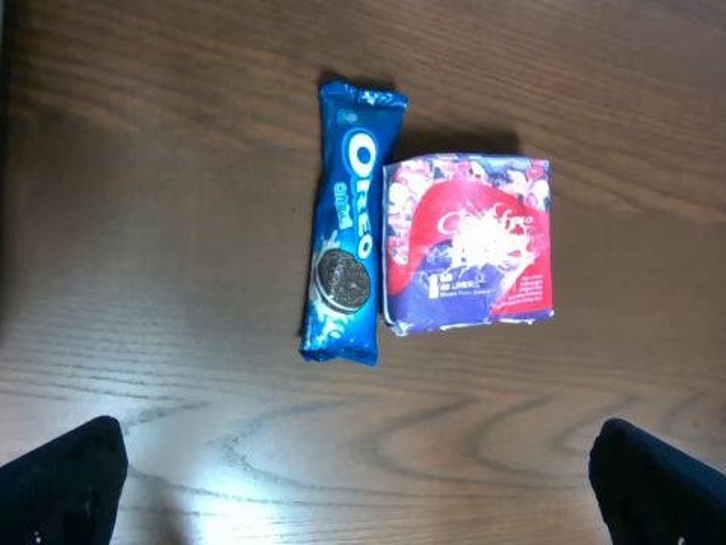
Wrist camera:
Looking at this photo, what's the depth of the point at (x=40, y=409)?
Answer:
0.311 m
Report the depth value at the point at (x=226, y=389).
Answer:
0.351 m
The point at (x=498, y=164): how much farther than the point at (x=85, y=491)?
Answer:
0.265 m
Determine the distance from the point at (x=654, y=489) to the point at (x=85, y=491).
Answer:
0.094 m
